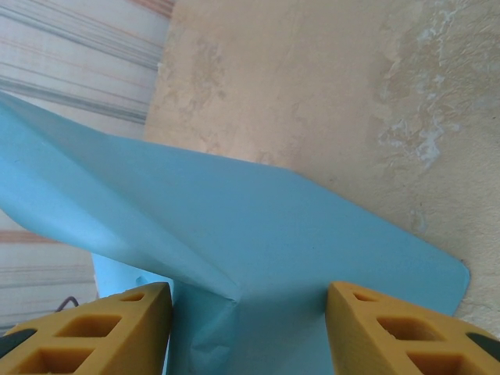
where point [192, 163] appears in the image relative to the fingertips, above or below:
above
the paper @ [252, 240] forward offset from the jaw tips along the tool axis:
1.5 cm
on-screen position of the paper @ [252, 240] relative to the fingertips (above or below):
above
